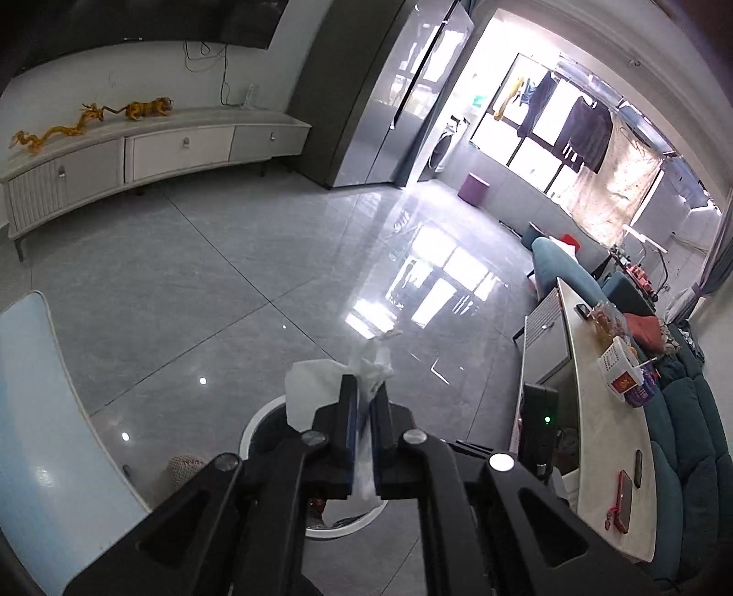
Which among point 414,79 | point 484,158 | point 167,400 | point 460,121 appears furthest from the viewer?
point 484,158

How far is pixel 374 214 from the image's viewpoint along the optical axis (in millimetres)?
1760

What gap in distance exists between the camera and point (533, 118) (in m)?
2.310

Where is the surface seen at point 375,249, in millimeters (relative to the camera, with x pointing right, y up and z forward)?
(68, 309, 1444)

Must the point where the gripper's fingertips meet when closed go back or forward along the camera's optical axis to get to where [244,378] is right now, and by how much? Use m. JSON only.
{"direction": "forward", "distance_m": 0.567}

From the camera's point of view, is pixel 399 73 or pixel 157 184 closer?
pixel 157 184

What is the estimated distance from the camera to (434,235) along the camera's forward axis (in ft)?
6.248

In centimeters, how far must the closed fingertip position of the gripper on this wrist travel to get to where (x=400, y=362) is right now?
86.3

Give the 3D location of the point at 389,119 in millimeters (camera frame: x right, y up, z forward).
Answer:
(181, 1297, 1606)

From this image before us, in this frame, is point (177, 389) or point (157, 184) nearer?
point (177, 389)

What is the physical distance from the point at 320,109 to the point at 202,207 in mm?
1007

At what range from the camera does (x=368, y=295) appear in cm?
115.0

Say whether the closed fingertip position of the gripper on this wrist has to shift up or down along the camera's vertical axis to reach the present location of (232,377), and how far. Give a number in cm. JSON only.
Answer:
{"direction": "down", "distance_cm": 14.9}

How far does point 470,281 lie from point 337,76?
5.121 ft

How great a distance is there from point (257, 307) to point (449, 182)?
135.46 inches

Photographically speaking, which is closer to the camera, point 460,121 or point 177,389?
point 177,389

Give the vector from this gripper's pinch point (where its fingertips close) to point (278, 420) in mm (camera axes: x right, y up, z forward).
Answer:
(-147, -159, 318)

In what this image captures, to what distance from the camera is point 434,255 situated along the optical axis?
5.524ft

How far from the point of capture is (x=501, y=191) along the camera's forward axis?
312.3cm

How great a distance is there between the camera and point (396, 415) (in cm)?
9.7

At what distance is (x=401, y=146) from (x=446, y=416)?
2.009 m

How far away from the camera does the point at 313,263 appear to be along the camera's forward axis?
3.802ft

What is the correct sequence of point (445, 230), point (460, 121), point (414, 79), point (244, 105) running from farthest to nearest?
point (460, 121) > point (445, 230) > point (414, 79) > point (244, 105)

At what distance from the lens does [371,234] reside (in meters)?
1.539

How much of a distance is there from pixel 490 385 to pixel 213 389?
1.028 meters

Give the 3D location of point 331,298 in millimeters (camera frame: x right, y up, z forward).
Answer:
(-116, 39, 1056)

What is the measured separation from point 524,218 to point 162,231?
12.356 ft
